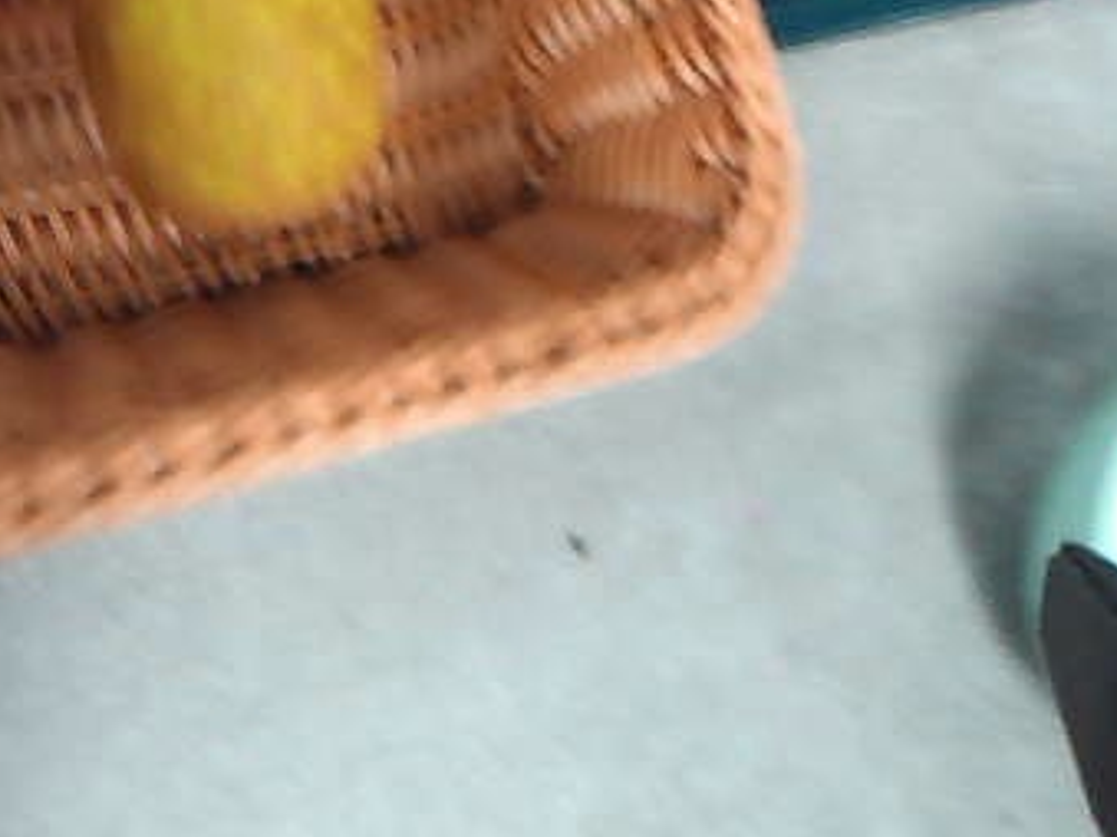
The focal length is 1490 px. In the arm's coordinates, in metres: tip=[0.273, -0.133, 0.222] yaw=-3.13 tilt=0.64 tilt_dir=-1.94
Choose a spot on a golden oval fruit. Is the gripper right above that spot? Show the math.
Golden oval fruit: pixel (232, 37)
Going straight down, the gripper lands at: (246, 593)
Offset right in the image ≈ -0.013 m
Offset up in the image ≈ 0.097 m
Image right, in the arm's axes = (cos(yaw), sin(yaw)) = (cos(-3.13), sin(-3.13)) = (-1.000, -0.012)
Image up, in the arm's axes = (-sin(yaw), cos(yaw)) = (0.012, -1.000)
Move = offset right · image right + offset up · image up = -0.013 · (-1.000, -0.012) + 0.097 · (0.012, -1.000) = (0.014, -0.097) m
Goal = tip + move = (0.273, -0.133) + (0.014, -0.097) = (0.287, -0.230) m
Distance to move = √(0.014² + (-0.097)²) = 0.098 m
Lined up (within 0.02 m)? 0.098 ≥ 0.02, so no
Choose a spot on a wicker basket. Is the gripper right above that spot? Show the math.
Wicker basket: pixel (650, 67)
Going straight down, the gripper lands at: (246, 593)
Offset right in the image ≈ 0.070 m
Offset up in the image ≈ 0.101 m
Image right, in the arm's axes = (cos(yaw), sin(yaw)) = (cos(-3.13), sin(-3.13)) = (-1.000, -0.012)
Image up, in the arm's axes = (-sin(yaw), cos(yaw)) = (0.012, -1.000)
Move = offset right · image right + offset up · image up = 0.070 · (-1.000, -0.012) + 0.101 · (0.012, -1.000) = (-0.069, -0.102) m
Goal = tip + move = (0.273, -0.133) + (-0.069, -0.102) = (0.204, -0.235) m
Distance to move = √((-0.069)² + (-0.102)²) = 0.123 m
Lined up (within 0.02 m)? 0.123 ≥ 0.02, so no
